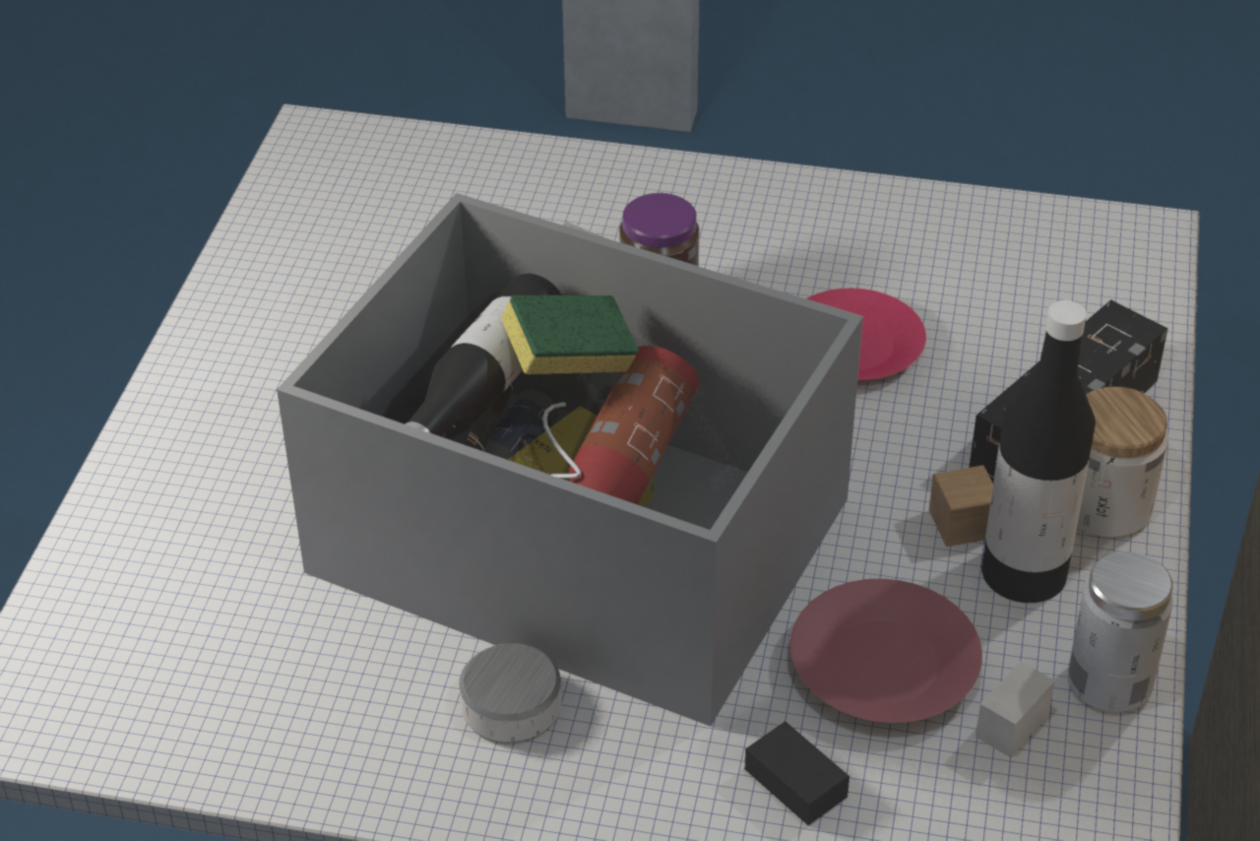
(1) Figure out whether the jar at (1120, 631) or the surface at (608, 233) is nearer the camera. Reply in plain English.
Solution: Closer: the jar at (1120, 631)
(2) How far are the jar at (1120, 631) and the can at (510, 692) from each other? Reply in plain English.
Solution: 1.6 ft
(3) What's the distance to the sponge at (569, 334) from the camera position? Reply in plain English.
Solution: I'd say 6.4 ft.
(4) is the block at (1014, 708) closer than 3 ft to the camera
Reply YES or NO.
Solution: NO
